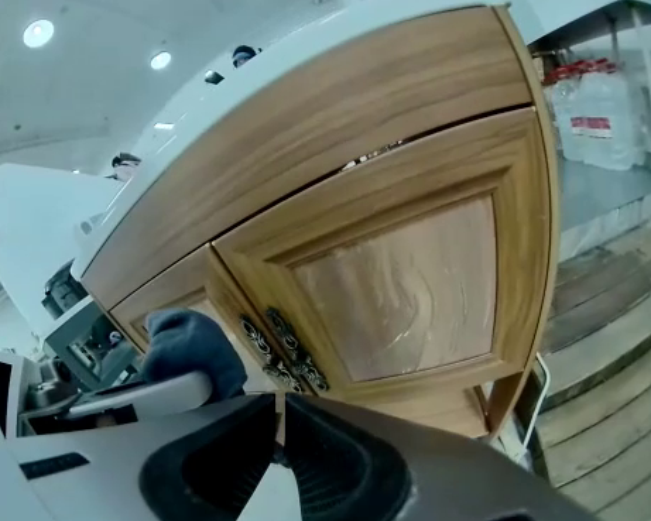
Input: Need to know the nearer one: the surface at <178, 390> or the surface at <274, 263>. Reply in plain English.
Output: Out of the surface at <178, 390> and the surface at <274, 263>, closest to the camera is the surface at <178, 390>.
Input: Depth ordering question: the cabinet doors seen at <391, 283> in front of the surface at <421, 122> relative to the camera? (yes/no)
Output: No.
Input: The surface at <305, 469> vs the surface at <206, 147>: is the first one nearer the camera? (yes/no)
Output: Yes.
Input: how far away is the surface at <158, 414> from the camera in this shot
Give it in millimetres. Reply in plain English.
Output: The z-distance from the camera to the surface at <158, 414> is 86 mm.
